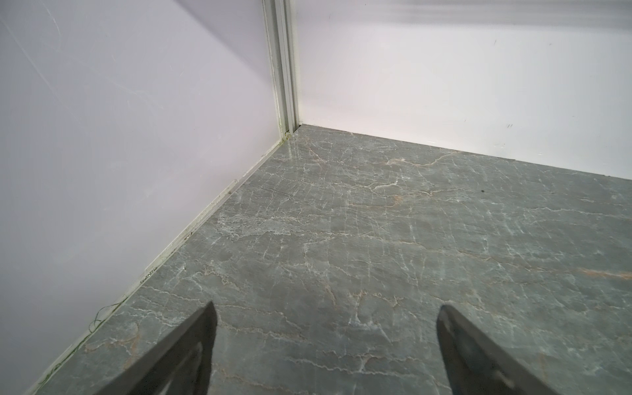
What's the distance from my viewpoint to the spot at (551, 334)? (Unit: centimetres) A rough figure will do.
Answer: 18
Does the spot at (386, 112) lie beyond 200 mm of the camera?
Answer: Yes.
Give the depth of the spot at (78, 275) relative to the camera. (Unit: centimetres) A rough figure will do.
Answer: 20
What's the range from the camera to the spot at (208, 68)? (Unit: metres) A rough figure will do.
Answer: 0.29
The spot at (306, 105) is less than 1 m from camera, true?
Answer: Yes.
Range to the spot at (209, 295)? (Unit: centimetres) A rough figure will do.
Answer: 21
